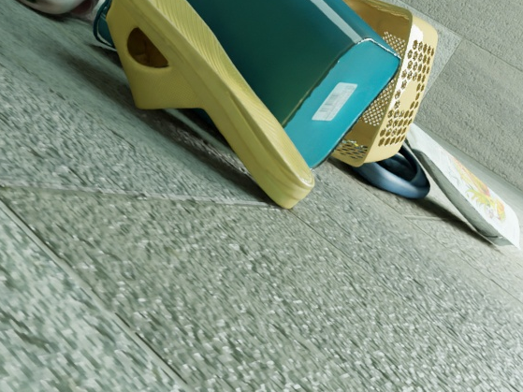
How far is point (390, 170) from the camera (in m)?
1.081
